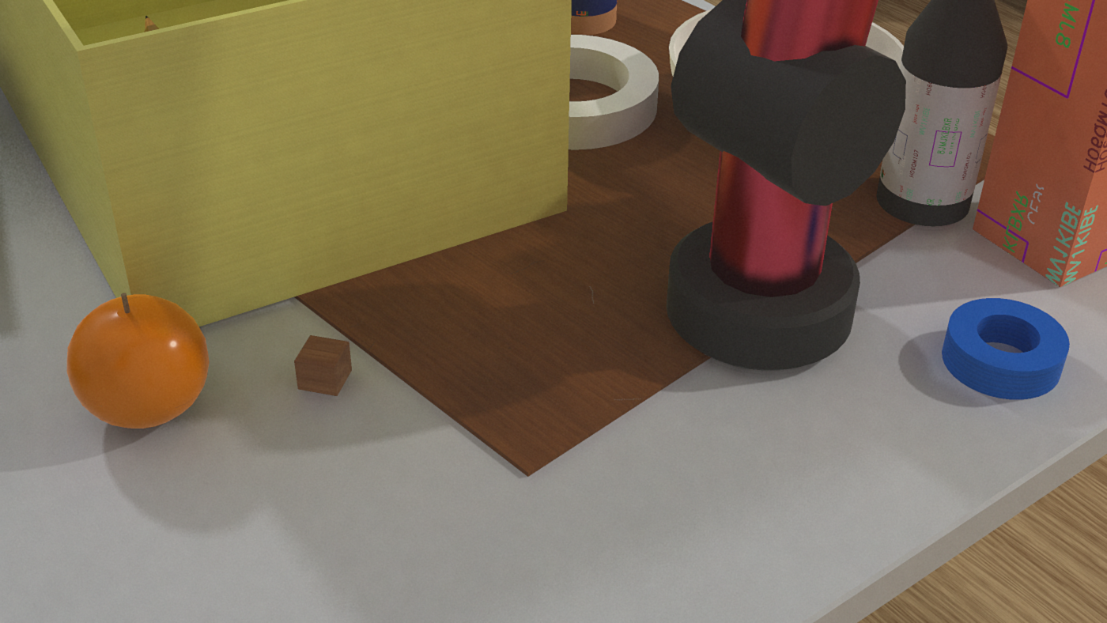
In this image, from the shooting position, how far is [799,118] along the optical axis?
61.3 cm

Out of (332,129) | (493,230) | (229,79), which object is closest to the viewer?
(229,79)

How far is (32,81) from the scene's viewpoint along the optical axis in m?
0.784

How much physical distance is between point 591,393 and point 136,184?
246mm

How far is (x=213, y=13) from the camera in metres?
1.026

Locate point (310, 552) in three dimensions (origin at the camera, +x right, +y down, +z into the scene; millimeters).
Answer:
(-108, 107, 611)

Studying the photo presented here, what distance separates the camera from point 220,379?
704 millimetres

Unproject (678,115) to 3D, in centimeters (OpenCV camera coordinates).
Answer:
(6.2, -9.7, 68.1)

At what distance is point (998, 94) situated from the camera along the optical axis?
222.4 cm

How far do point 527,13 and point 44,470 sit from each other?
33.7cm

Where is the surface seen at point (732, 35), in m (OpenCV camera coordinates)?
(0.085, -0.130, 0.647)

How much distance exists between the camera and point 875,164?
2.183ft

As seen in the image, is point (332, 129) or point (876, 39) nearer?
point (332, 129)

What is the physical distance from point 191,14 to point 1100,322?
67.1 cm

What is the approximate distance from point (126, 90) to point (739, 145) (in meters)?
0.289

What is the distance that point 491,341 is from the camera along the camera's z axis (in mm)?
726

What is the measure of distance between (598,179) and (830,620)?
34.9 cm

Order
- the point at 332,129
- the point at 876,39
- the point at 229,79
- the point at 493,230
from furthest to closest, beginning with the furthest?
the point at 876,39
the point at 493,230
the point at 332,129
the point at 229,79

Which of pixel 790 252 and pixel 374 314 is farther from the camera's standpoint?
pixel 374 314

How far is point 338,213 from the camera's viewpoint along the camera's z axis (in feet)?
2.427

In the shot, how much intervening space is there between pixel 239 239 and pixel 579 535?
24.3 centimetres

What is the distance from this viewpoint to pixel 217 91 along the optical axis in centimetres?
66.3

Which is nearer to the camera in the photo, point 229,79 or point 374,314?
point 229,79
